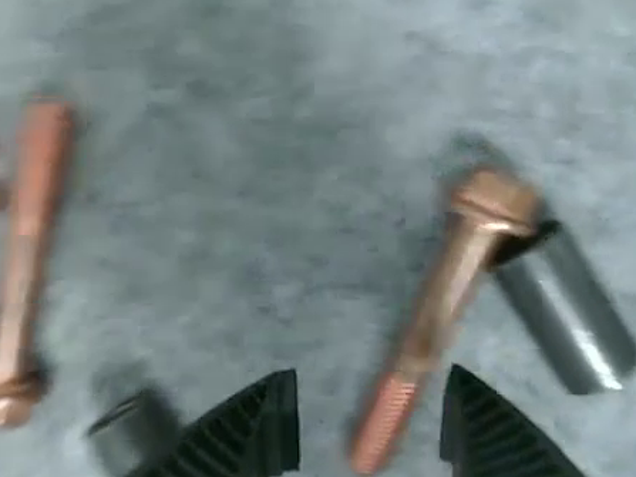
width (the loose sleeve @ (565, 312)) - 0.017 m
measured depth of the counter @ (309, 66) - 0.139 m
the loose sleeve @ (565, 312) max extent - 0.035 m
